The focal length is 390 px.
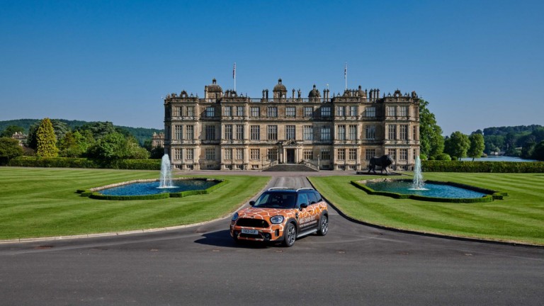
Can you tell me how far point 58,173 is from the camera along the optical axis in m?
60.5

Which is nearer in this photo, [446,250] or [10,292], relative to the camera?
[10,292]

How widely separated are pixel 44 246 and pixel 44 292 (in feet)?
21.0

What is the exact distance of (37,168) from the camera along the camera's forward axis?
73.0 m

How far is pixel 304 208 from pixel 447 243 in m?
6.19

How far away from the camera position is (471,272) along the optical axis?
1264 cm

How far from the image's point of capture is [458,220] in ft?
75.5

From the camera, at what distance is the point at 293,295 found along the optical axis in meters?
10.5

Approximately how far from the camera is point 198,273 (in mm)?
12445

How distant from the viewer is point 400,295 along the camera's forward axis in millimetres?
10547

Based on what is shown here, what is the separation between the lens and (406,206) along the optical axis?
29016 millimetres

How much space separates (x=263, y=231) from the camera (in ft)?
50.3

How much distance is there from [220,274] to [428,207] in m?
20.8

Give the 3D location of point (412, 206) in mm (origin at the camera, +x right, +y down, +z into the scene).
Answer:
(10348, 3936, 29062)

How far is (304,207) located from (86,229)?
10916mm

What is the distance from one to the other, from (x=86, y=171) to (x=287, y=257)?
6105 centimetres

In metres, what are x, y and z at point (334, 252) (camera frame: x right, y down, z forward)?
(2.42, 3.84, 15.25)

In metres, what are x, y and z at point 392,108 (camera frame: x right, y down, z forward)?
(24.10, -9.03, 79.25)

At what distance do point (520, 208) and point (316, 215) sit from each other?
1806cm

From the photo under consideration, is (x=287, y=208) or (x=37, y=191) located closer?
(x=287, y=208)

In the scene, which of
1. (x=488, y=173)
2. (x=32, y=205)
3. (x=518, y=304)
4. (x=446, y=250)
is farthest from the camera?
(x=488, y=173)

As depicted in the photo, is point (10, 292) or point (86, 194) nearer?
point (10, 292)

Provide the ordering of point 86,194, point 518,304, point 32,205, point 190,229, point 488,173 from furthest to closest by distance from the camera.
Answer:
point 488,173, point 86,194, point 32,205, point 190,229, point 518,304
